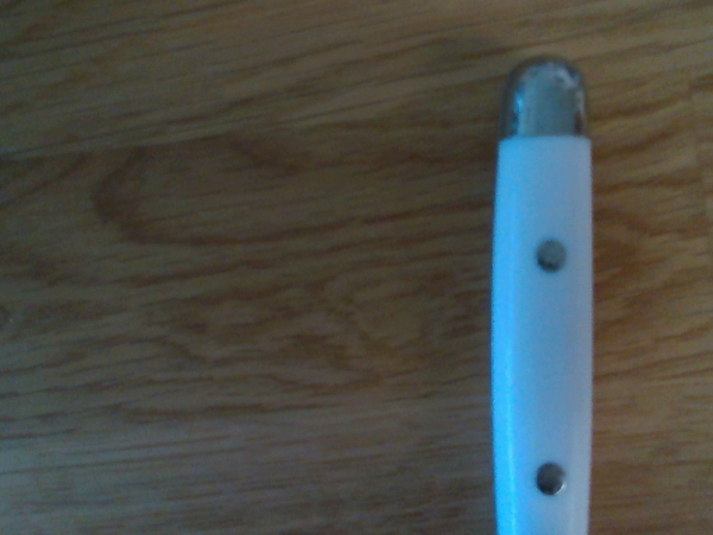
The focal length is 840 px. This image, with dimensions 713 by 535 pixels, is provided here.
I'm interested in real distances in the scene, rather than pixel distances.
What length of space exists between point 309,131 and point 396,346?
4.3 cm

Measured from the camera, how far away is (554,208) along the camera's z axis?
13.8 centimetres

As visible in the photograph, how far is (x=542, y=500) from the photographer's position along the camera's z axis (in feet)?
0.452

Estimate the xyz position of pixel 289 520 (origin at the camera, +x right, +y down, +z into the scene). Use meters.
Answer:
(-0.012, 0.046, 0.154)

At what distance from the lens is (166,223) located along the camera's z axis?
156 millimetres

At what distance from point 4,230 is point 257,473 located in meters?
0.066

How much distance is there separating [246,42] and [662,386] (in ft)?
0.319

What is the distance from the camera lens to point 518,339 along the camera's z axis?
13.9 cm

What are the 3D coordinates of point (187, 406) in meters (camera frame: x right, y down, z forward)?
(-0.031, 0.026, 0.155)

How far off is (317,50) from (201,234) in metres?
0.040

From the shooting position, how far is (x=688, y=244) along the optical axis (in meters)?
0.152

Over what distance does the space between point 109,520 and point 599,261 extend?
0.101m

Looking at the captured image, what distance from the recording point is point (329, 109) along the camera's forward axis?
15.6 centimetres

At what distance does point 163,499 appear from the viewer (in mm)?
155

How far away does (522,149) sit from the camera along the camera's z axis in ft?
0.458

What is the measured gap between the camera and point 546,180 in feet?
0.454

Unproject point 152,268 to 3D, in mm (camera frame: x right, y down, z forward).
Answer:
(-38, 0, 156)

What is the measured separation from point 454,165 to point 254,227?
0.126 ft
